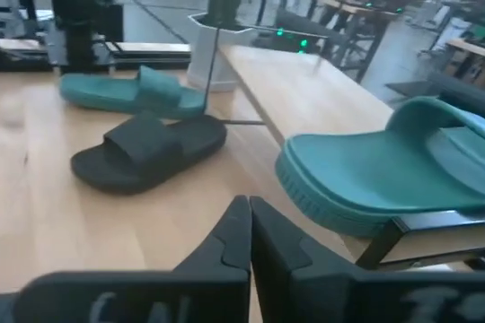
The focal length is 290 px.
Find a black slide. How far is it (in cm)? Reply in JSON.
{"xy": [148, 149], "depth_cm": 37.5}
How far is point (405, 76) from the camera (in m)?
3.638
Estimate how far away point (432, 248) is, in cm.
17.5
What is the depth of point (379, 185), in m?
0.193
